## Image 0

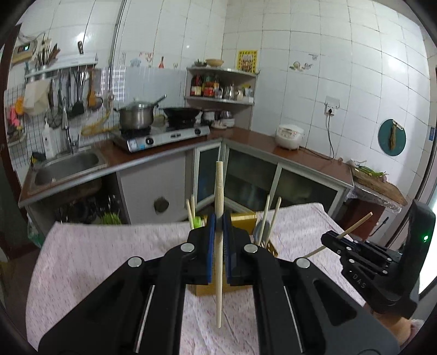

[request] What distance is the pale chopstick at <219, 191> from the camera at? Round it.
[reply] 13 cm, roughly.
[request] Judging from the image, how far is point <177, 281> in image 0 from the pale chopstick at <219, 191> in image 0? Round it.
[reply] It's about 8 cm.
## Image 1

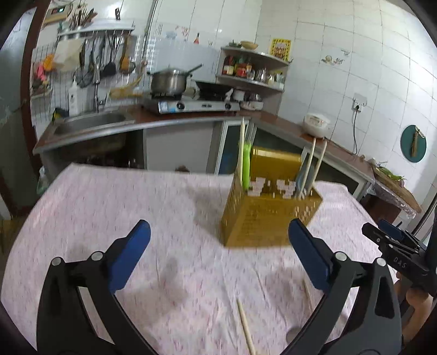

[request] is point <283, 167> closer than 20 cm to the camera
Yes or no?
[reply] no
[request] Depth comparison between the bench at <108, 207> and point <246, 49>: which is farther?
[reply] point <246, 49>
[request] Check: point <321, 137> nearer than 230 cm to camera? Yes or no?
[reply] yes
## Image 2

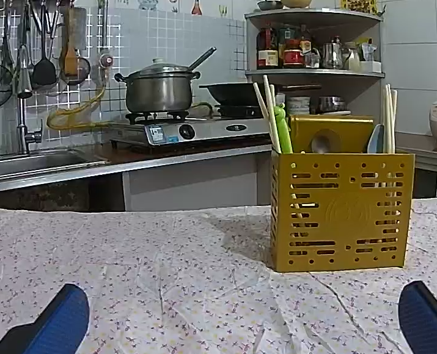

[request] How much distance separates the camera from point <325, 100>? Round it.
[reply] Close to 204 cm.
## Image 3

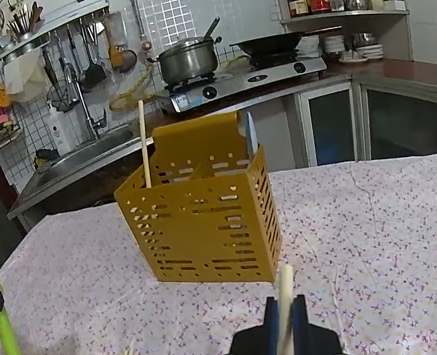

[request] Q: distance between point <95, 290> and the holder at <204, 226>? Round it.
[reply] About 21 cm.
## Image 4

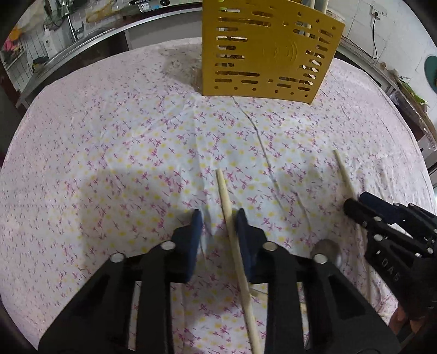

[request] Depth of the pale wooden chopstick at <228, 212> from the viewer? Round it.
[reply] Roughly 12 cm from the viewpoint.
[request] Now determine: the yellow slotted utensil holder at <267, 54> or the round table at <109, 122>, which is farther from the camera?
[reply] Farther: the round table
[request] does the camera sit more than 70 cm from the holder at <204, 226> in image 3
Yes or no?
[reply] no
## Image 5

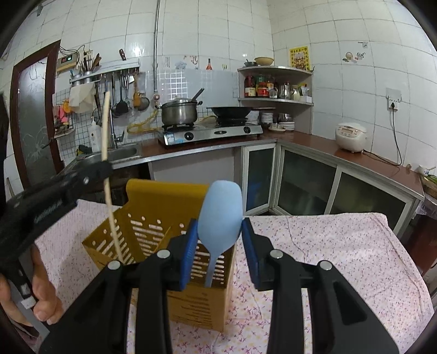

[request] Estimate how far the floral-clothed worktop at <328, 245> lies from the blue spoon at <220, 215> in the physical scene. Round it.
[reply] approx 28 cm
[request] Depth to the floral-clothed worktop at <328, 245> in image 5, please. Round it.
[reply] 26 cm or so.
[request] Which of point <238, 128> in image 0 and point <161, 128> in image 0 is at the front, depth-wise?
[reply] point <161, 128> in image 0
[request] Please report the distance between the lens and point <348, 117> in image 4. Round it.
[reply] Point <348, 117> in image 4 sits about 19 cm away.
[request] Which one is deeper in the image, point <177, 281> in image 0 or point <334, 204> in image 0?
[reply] point <334, 204> in image 0
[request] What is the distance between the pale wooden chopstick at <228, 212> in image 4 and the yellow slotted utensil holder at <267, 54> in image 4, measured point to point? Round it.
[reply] I'd say 16 cm.
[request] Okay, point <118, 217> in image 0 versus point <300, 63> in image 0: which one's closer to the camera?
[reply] point <118, 217> in image 0
